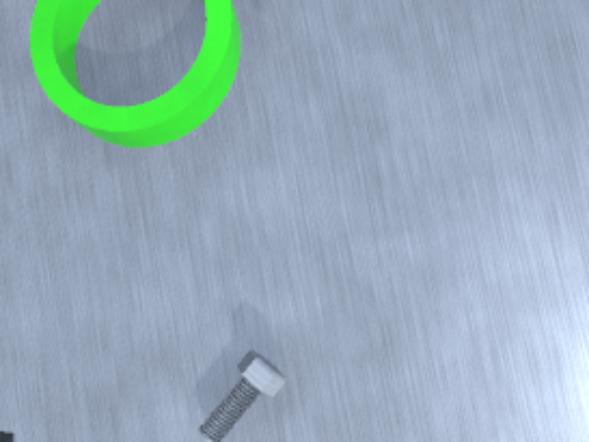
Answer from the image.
Work out whether the spot at (564, 333) or the spot at (16, 46) is the more distant one.
Answer: The spot at (16, 46)
Calculate the distance from the spot at (564, 333) to the bolt located at (242, 395). Roughly is fine.
Answer: Around 14cm
What distance is the spot at (408, 358) from the camera at? Roughly is fine.
Answer: Around 27cm
In this picture, how far from the camera is the bolt located at (242, 395)? Roughly is fine.
Answer: Around 26cm
Tell me how far into the scene the spot at (74, 136) sits, measured from the camera. Roughly is fine.
Answer: Around 31cm
Guess how far the spot at (31, 277) is from the lens. Roughly is fine.
Answer: Around 30cm
